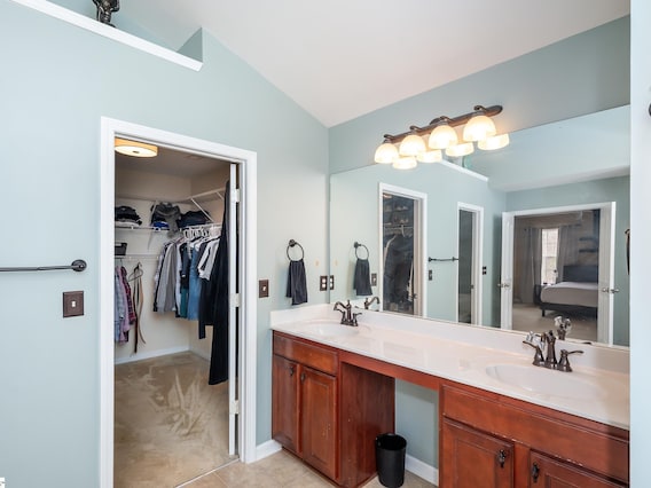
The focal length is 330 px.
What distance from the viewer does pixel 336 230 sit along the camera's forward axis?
8.89 ft

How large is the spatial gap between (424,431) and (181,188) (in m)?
4.11

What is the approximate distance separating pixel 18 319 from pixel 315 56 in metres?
2.05

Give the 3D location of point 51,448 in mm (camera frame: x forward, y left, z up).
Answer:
(1594, 1265, -947)

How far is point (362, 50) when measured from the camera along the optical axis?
6.34ft

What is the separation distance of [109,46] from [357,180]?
1.67 meters

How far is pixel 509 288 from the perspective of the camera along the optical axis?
72.0 inches

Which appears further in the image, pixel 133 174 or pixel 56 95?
pixel 133 174

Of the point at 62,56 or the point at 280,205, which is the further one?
the point at 280,205

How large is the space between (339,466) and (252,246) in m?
1.43

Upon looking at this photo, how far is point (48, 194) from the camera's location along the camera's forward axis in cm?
159

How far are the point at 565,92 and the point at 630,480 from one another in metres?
1.57

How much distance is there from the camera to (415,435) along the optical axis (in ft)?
6.94

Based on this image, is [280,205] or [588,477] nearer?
[588,477]

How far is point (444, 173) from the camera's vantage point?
2.14m

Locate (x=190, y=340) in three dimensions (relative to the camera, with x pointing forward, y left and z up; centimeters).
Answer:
(460, 182, -132)

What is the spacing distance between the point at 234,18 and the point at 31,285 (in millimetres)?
1708

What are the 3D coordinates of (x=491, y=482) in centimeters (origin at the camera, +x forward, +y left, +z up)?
(129, -66, -95)

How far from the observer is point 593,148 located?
1.52 meters

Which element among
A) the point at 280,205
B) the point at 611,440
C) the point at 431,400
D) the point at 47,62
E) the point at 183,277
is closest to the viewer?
the point at 611,440

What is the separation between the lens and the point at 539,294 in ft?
5.64

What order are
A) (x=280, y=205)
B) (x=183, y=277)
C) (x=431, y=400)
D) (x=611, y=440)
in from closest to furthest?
(x=611, y=440) → (x=431, y=400) → (x=280, y=205) → (x=183, y=277)

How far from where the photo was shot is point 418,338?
2.07 m
